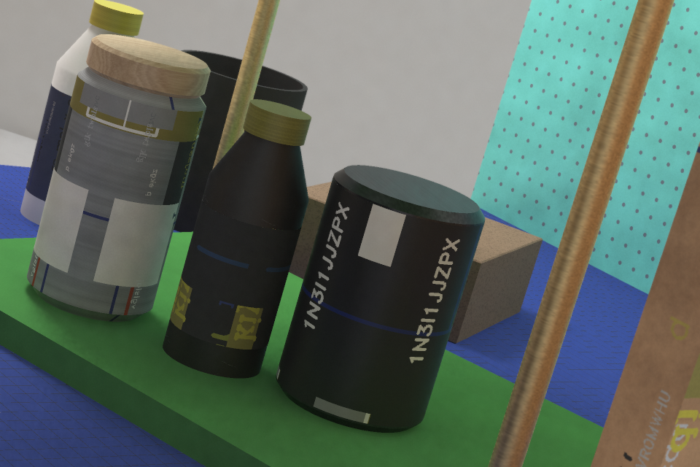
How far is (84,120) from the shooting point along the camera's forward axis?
0.86 metres

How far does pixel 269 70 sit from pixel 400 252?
1.355 feet

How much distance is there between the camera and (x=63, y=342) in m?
0.83

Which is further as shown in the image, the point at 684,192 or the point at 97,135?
the point at 97,135

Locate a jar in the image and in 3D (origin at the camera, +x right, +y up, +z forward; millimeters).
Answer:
(119, 179), at (-110, 26, 854)

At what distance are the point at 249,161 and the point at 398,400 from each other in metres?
0.13

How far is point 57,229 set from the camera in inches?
34.17

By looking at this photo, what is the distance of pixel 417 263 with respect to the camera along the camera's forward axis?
810mm

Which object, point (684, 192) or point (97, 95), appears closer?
point (684, 192)

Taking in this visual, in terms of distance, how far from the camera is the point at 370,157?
4.53 m

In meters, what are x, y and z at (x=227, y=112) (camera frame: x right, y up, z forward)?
(-0.076, 0.076, 1.122)

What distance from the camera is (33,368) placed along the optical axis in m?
0.83

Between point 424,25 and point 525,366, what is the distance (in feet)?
12.50

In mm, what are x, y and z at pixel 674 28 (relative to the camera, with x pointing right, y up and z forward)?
(243, 154, 1346)

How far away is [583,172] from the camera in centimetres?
66.1

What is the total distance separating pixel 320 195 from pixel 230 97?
0.08 m

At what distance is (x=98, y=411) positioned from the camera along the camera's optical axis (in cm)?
80.5

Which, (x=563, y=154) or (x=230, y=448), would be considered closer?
(x=230, y=448)
